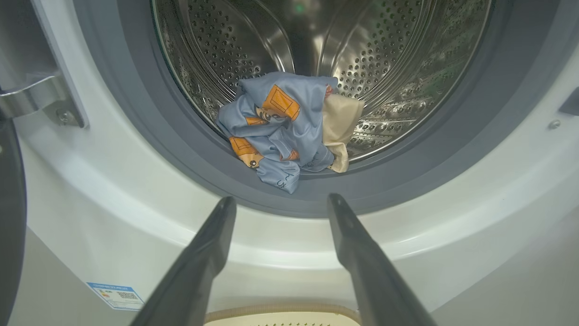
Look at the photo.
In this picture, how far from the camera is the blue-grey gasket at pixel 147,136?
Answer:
about 16.8cm
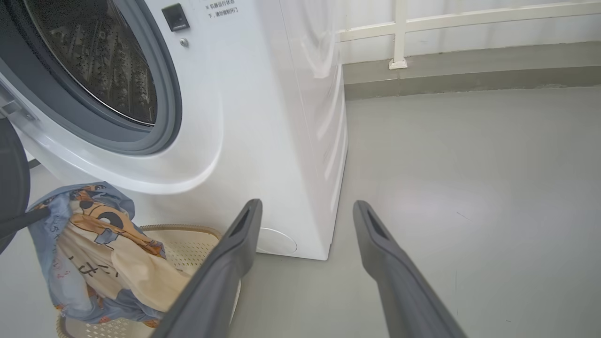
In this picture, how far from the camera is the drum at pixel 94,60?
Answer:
about 44.3cm
